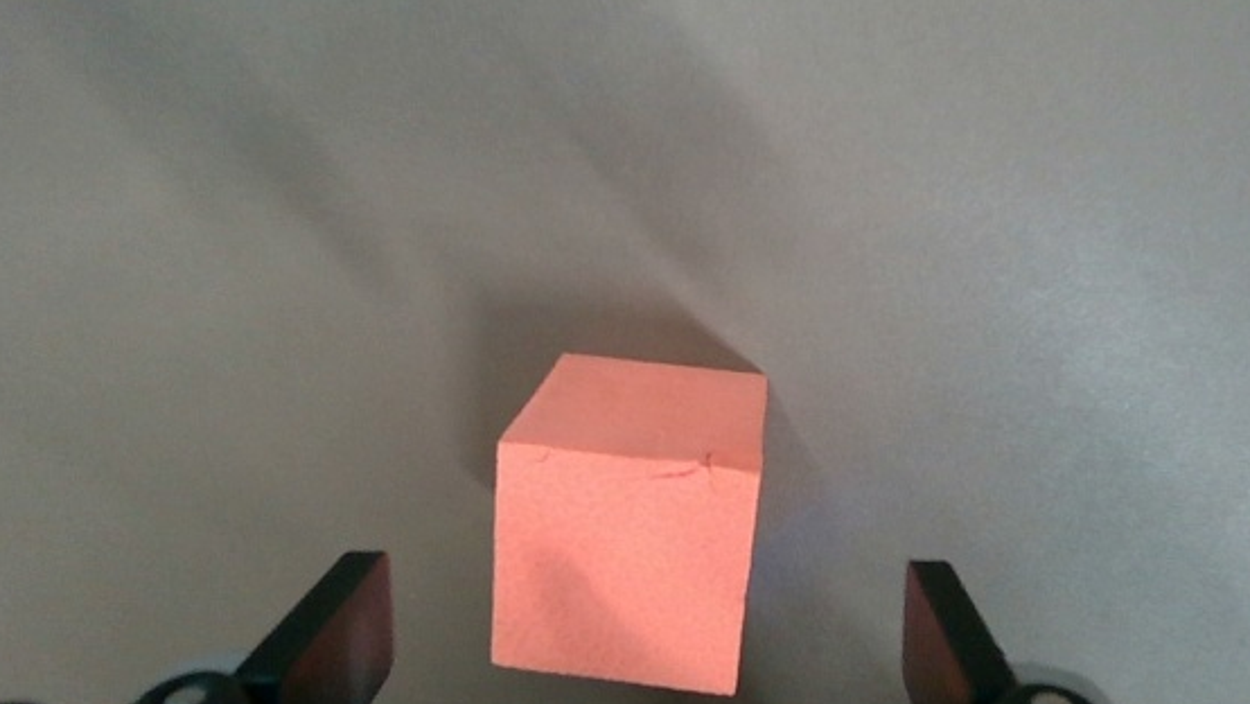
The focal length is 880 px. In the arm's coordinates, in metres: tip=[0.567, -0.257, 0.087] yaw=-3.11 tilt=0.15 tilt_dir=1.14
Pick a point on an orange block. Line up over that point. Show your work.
Orange block: at (630, 465)
Going straight down, the gripper lands at: (667, 519)
Gap right in the picture ≈ -0.008 m
Gap up in the picture ≈ 0.013 m
Picture right, in the arm's axes = (cos(yaw), sin(yaw)) = (cos(-3.11), sin(-3.11)) = (-1.000, -0.032)
Picture up, in the arm's axes = (-sin(yaw), cos(yaw)) = (0.032, -1.000)
Move = gap right × picture right + gap up × picture up = -0.008 × (-1.000, -0.032) + 0.013 × (0.032, -1.000) = (0.008, -0.013) m
Target = tip + move = (0.567, -0.257) + (0.008, -0.013) = (0.575, -0.270) m
Length of the move = √(0.008² + (-0.013)²) = 0.015 m
Already lined up (within 0.02 m)? 0.015 < 0.02, so yes
